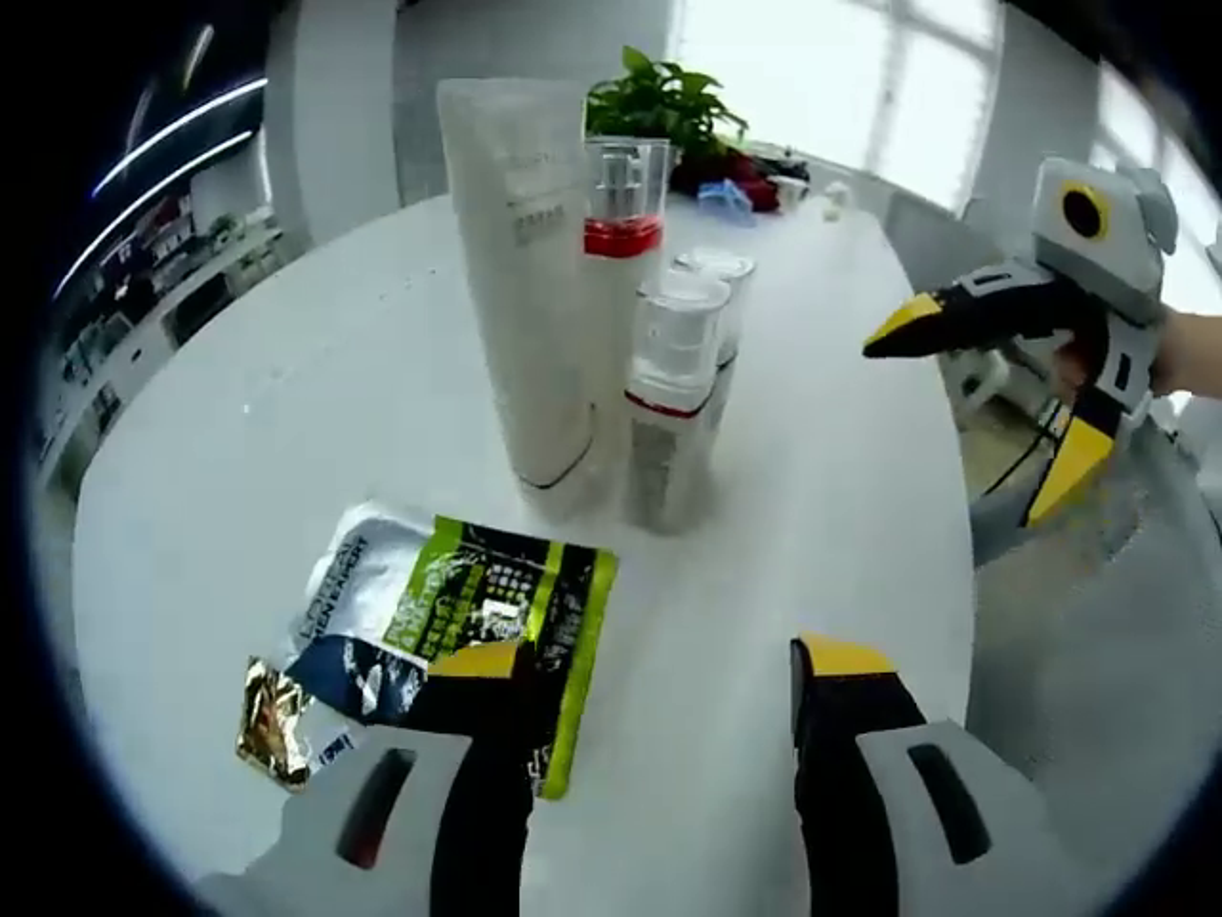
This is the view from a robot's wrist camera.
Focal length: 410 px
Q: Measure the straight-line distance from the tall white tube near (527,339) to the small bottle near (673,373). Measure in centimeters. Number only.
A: 4.8
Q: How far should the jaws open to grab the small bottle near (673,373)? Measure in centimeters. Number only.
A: 2.9
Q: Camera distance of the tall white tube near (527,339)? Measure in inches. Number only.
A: 4.7
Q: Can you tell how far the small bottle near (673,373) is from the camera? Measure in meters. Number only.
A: 0.129
